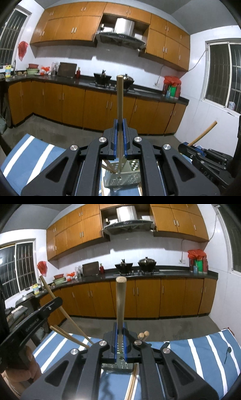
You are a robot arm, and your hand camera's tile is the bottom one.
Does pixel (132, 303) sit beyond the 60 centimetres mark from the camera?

yes

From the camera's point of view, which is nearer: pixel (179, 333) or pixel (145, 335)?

pixel (145, 335)

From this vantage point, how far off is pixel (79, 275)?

around 201 centimetres

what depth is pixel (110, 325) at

around 160 centimetres

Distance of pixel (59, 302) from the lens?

around 15 centimetres

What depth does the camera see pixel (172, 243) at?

around 138 centimetres

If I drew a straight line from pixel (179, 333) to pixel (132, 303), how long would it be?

around 90 centimetres

